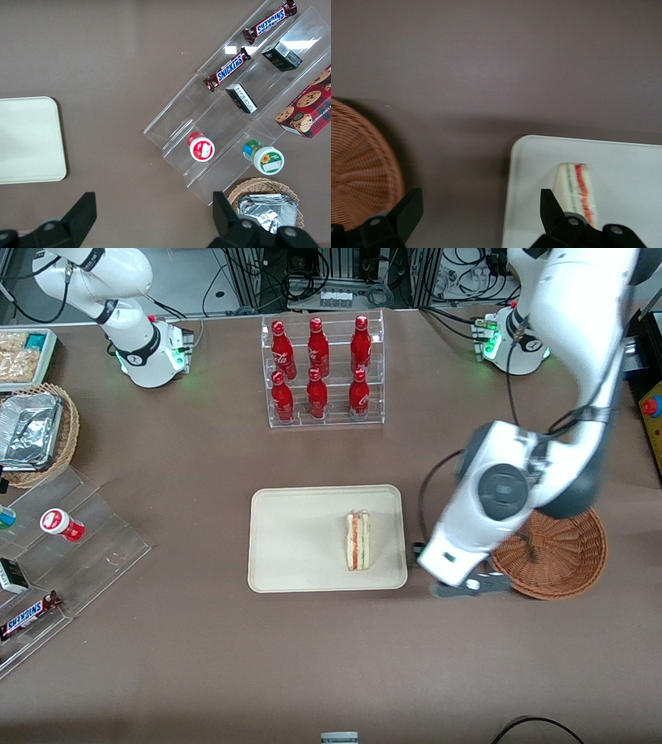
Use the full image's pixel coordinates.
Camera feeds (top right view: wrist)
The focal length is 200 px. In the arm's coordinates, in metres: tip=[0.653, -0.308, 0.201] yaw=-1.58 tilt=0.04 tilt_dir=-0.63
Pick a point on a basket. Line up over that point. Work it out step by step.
Basket: pixel (357, 171)
Where the gripper would land: (488, 141)
Gap right in the picture ~ -0.226 m
Gap up in the picture ~ -0.045 m
Picture right, in the arm's axes = (cos(yaw), sin(yaw)) = (cos(-1.58), sin(-1.58)) = (-0.009, -1.000)
Picture up, in the arm's axes = (-sin(yaw), cos(yaw)) = (1.000, -0.009)
Move = gap right * picture right + gap up * picture up = -0.226 * (-0.009, -1.000) + (-0.045) * (1.000, -0.009) = (-0.043, 0.226) m
Goal = tip + move = (0.653, -0.308) + (-0.043, 0.226) = (0.610, -0.082) m
Length of the move = sqrt((-0.043)**2 + 0.226**2) = 0.230 m
Lined up to begin with (within 0.02 m)? 0.230 >= 0.02, so no
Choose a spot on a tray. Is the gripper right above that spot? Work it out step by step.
Tray: pixel (537, 175)
Where the gripper would land: (488, 141)
Gap right in the picture ~ 0.091 m
Gap up in the picture ~ -0.064 m
Picture right, in the arm's axes = (cos(yaw), sin(yaw)) = (cos(-1.58), sin(-1.58)) = (-0.009, -1.000)
Picture up, in the arm's axes = (-sin(yaw), cos(yaw)) = (1.000, -0.009)
Move = gap right * picture right + gap up * picture up = 0.091 * (-0.009, -1.000) + (-0.064) * (1.000, -0.009) = (-0.065, -0.090) m
Goal = tip + move = (0.653, -0.308) + (-0.065, -0.090) = (0.588, -0.398) m
Length of the move = sqrt((-0.065)**2 + (-0.090)**2) = 0.111 m
Lined up (within 0.02 m)? 0.111 >= 0.02, so no
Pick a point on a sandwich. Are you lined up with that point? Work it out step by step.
Sandwich: pixel (576, 191)
Where the gripper would land: (488, 141)
Gap right in the picture ~ 0.146 m
Gap up in the picture ~ -0.079 m
Picture right, in the arm's axes = (cos(yaw), sin(yaw)) = (cos(-1.58), sin(-1.58)) = (-0.009, -1.000)
Picture up, in the arm's axes = (-sin(yaw), cos(yaw)) = (1.000, -0.009)
Move = gap right * picture right + gap up * picture up = 0.146 * (-0.009, -1.000) + (-0.079) * (1.000, -0.009) = (-0.080, -0.145) m
Goal = tip + move = (0.653, -0.308) + (-0.080, -0.145) = (0.573, -0.453) m
Length of the move = sqrt((-0.080)**2 + (-0.145)**2) = 0.166 m
Lined up (within 0.02 m)? 0.166 >= 0.02, so no
